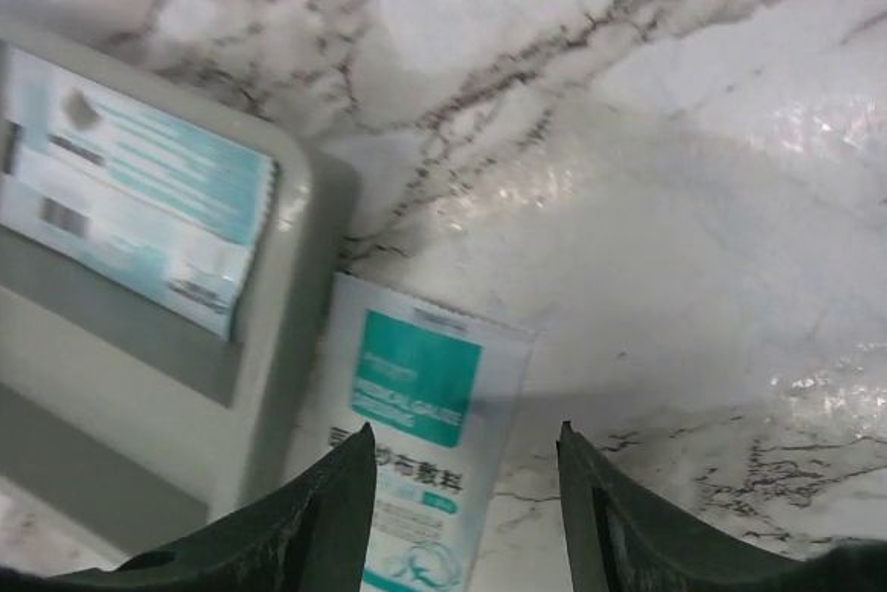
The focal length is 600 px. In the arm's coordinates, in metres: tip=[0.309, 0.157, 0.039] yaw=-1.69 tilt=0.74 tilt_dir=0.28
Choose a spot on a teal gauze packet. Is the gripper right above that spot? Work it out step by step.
Teal gauze packet: pixel (413, 366)
Where the gripper would land: (495, 423)
Offset right in the image ~ -0.023 m
Offset up in the image ~ 0.015 m
Image right, in the arm's axes = (cos(yaw), sin(yaw)) = (cos(-1.69), sin(-1.69)) = (-0.119, -0.993)
Image up, in the arm's axes = (-sin(yaw), cos(yaw)) = (0.993, -0.119)
Move = offset right * image right + offset up * image up = -0.023 * (-0.119, -0.993) + 0.015 * (0.993, -0.119) = (0.018, 0.021) m
Target = tip + move = (0.309, 0.157) + (0.018, 0.021) = (0.327, 0.178) m
Length of the move = sqrt(0.018**2 + 0.021**2) = 0.028 m
Lined up (within 0.02 m)? 0.028 >= 0.02, so no
